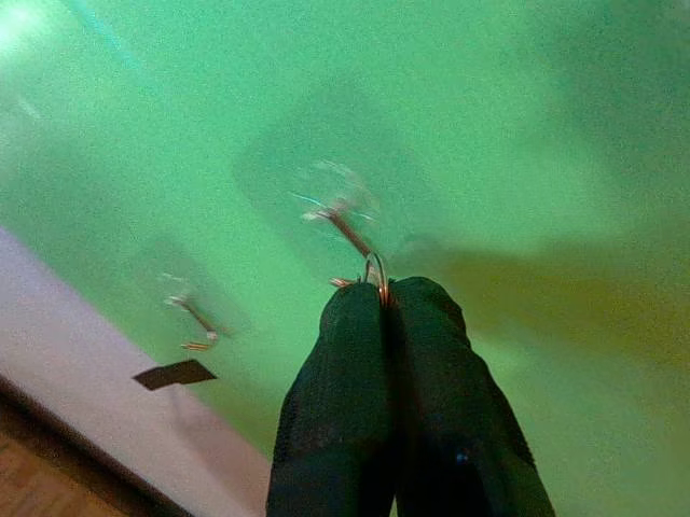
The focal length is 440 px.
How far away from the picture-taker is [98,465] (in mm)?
520

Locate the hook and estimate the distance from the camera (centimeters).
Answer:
(345, 226), 11.4 centimeters

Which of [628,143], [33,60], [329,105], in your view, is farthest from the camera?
[33,60]

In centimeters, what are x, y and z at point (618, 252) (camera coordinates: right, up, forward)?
(5.4, 0.0, 8.7)

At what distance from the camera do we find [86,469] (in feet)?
1.658

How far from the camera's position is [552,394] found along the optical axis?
0.119 meters

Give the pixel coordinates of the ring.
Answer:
(375,265)

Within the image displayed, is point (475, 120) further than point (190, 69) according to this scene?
No

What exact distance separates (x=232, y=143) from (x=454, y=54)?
0.061 meters

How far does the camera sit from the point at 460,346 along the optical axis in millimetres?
77

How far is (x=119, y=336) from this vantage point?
10.00 inches

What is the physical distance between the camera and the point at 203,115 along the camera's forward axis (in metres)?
0.110

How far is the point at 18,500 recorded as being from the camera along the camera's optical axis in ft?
1.423

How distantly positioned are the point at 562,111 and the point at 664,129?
0.051 feet

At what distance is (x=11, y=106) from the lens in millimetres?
144

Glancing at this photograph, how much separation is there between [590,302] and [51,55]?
0.500 feet

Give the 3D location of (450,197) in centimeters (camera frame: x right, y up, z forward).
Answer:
(2.3, 1.2, 9.5)

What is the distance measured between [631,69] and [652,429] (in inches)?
3.63

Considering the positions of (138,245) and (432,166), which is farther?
(138,245)
